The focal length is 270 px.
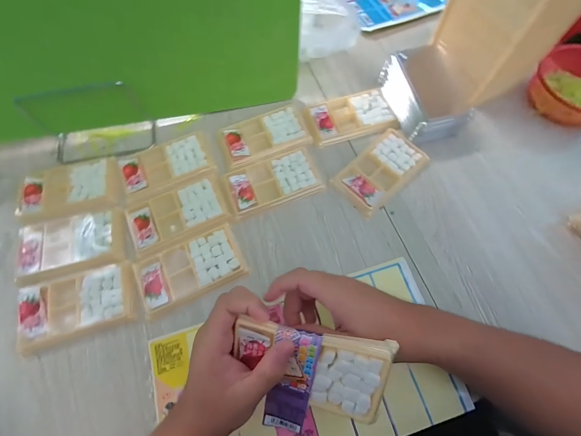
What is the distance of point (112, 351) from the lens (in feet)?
1.053

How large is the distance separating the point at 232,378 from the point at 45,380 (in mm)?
269

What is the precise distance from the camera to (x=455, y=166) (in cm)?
40.6

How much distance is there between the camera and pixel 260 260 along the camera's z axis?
35.8 centimetres

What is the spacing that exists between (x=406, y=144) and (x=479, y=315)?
0.826ft

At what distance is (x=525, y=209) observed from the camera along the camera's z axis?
14.90 inches

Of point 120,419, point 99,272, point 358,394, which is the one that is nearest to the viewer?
point 358,394

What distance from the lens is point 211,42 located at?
22.01 inches

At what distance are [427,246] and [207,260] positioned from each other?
29.6 centimetres

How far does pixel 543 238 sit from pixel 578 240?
48 millimetres

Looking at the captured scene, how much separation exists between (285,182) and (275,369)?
24.8 cm

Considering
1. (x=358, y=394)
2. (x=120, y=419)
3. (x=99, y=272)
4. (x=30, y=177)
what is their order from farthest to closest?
(x=30, y=177) > (x=99, y=272) > (x=120, y=419) > (x=358, y=394)

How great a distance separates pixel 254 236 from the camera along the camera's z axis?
36.9cm

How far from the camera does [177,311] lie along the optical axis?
1.090 ft

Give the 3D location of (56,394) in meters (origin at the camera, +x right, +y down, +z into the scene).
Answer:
(-0.273, 0.206, 0.309)

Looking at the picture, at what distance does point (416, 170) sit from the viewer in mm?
394

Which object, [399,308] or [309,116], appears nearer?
[399,308]

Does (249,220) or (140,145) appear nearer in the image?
(249,220)

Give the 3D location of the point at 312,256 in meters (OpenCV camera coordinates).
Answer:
(0.030, 0.052, 0.357)

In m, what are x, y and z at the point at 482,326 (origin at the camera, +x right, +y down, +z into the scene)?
(0.189, 0.107, 0.261)

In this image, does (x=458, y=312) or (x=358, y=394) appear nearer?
(x=358, y=394)

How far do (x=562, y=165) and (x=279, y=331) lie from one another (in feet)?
1.714

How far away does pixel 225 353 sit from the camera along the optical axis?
216mm
